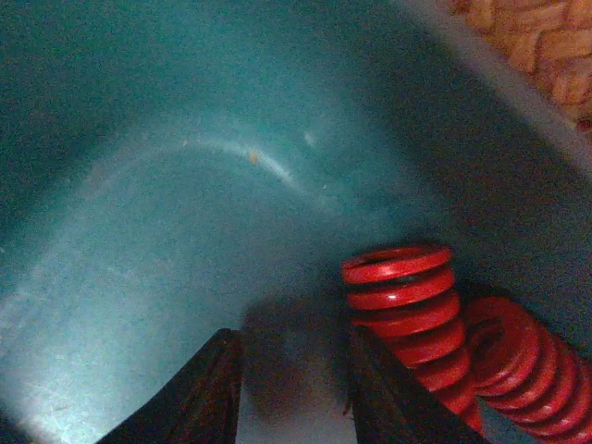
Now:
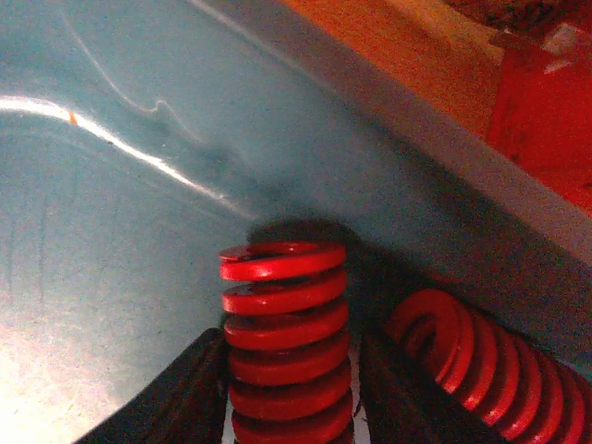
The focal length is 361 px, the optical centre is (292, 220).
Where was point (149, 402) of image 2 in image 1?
on the gripper
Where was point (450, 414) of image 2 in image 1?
on the gripper
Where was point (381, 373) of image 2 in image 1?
on the gripper
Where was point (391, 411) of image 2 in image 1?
on the gripper
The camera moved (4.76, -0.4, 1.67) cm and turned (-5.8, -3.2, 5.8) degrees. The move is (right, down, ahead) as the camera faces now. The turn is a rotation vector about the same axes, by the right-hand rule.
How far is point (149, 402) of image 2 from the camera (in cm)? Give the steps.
In image 1: it moves with the camera, so can't triangulate
Depth by eye ≈ 5.8 cm
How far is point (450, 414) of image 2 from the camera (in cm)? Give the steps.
In image 1: it moves with the camera, so can't triangulate
Depth by eye ≈ 5.4 cm
